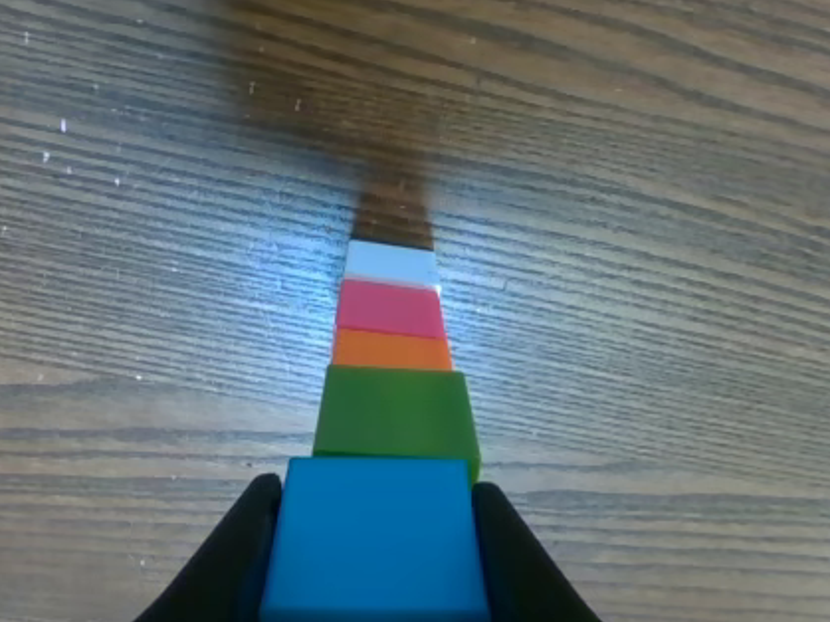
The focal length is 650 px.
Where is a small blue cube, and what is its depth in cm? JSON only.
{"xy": [347, 579], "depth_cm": 7.2}
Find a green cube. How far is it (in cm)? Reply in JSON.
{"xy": [397, 414], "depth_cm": 10.5}
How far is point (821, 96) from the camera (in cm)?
17.3
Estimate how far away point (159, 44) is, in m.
0.170
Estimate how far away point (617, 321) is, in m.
0.202
